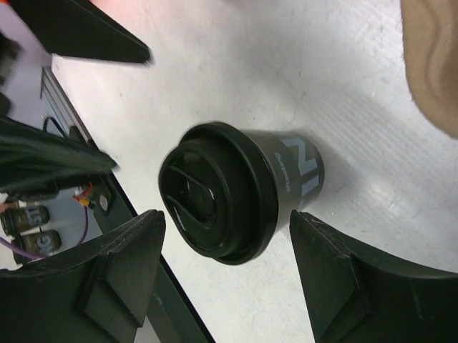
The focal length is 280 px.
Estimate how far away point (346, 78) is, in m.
0.20
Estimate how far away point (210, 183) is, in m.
0.15
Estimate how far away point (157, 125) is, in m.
0.37
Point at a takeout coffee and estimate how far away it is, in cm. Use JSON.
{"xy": [236, 189], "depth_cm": 14.5}
